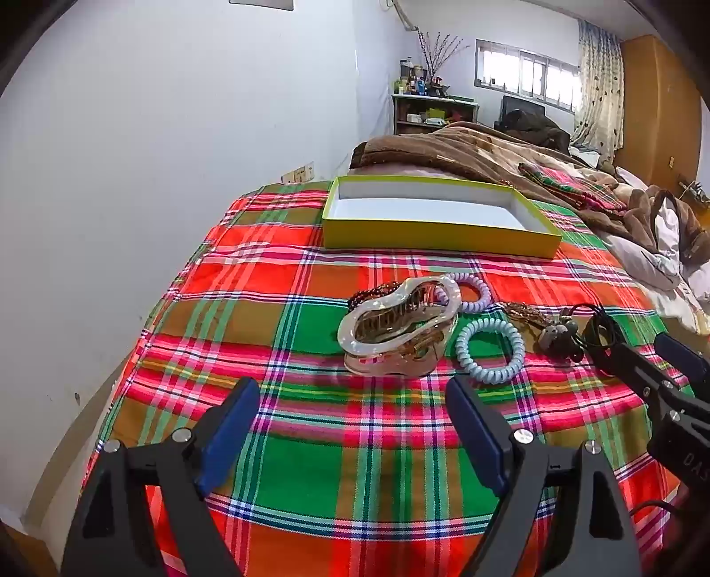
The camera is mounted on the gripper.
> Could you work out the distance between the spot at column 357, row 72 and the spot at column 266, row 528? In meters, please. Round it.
2.03 meters
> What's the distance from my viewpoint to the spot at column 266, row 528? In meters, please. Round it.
0.10 meters
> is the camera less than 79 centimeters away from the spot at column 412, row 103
no
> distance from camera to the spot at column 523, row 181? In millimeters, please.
584 millimeters
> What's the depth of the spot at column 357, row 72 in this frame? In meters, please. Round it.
1.30 meters
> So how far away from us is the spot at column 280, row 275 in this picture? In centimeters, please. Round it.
24 centimeters
